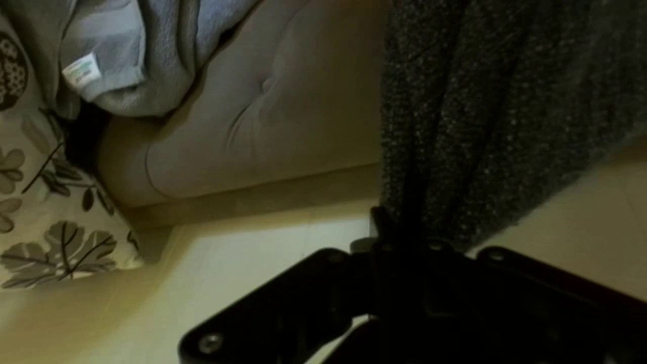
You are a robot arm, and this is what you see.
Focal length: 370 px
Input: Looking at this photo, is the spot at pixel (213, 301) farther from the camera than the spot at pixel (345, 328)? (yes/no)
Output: yes
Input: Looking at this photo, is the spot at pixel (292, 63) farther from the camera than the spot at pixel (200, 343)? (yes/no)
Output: yes
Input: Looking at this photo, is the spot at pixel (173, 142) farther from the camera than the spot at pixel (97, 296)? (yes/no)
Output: no
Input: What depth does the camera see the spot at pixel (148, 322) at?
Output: about 493 mm
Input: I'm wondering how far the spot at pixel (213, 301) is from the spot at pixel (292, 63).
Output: about 302 mm
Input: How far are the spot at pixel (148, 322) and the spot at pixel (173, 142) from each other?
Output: about 245 mm
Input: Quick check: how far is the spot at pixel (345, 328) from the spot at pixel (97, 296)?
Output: about 599 mm
